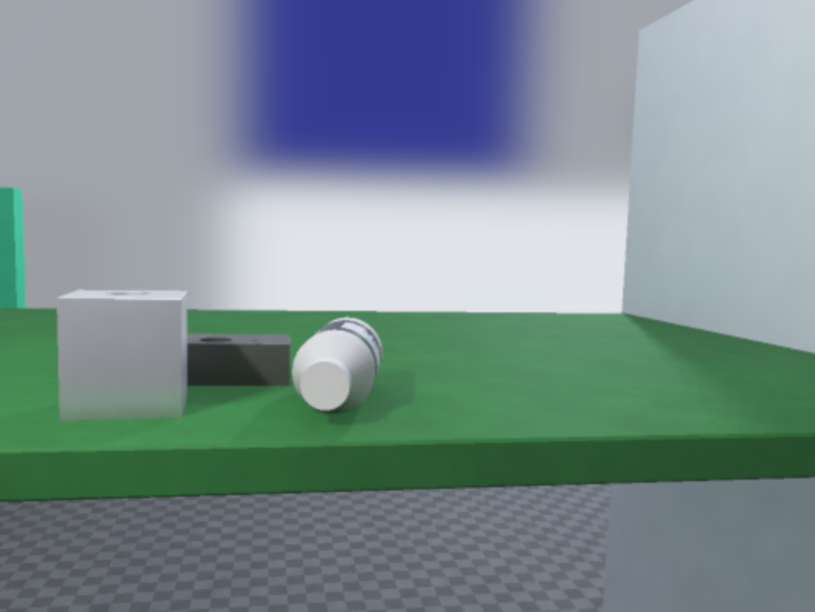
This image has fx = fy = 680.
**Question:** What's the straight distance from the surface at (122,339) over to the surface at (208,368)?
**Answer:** approximately 110 mm

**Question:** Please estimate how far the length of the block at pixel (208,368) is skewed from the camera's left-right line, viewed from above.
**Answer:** approximately 11 deg

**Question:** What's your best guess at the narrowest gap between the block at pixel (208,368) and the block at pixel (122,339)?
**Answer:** approximately 34 mm

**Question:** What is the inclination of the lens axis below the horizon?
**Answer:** approximately 5 deg

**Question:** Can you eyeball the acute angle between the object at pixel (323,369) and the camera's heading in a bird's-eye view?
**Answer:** approximately 1 deg

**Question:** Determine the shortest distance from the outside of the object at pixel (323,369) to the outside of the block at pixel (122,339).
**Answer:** approximately 70 mm

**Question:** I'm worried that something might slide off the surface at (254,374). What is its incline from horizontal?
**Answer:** approximately 90 deg

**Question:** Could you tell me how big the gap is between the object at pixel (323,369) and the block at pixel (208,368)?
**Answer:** approximately 17 mm

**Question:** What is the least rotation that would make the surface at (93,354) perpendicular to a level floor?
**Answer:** approximately 0 deg

